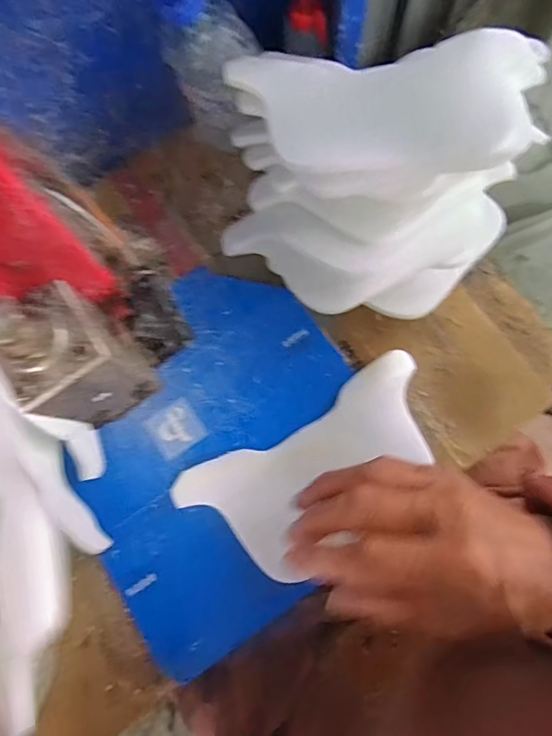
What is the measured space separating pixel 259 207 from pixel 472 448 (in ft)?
1.007

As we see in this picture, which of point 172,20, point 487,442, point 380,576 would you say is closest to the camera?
point 380,576

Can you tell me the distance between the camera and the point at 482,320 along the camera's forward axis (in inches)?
18.99

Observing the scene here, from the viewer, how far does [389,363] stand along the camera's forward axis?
0.457m

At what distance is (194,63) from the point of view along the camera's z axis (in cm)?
41.4

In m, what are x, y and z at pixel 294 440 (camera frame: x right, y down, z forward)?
(0.018, 0.070, 0.452)

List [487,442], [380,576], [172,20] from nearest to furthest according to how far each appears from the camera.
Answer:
[380,576], [172,20], [487,442]

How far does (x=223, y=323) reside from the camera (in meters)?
0.477

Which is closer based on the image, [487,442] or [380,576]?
[380,576]

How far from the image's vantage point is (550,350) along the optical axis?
476 millimetres

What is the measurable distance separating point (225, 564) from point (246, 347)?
0.205 m

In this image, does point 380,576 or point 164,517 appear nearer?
point 380,576

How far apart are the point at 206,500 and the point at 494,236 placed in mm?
387

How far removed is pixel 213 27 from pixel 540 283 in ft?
2.357

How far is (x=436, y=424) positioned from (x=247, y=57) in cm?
38.2

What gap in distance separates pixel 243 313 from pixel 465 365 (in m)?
0.232

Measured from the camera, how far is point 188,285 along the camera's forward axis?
490 millimetres

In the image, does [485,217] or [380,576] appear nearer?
[380,576]

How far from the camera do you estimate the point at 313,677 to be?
1.401 feet

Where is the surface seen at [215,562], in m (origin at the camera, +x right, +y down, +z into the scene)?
(-0.056, 0.179, 0.432)

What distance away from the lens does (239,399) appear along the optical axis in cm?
46.5

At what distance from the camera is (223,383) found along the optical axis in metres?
0.467

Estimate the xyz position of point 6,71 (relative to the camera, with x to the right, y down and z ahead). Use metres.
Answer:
(-0.219, -0.241, 0.376)
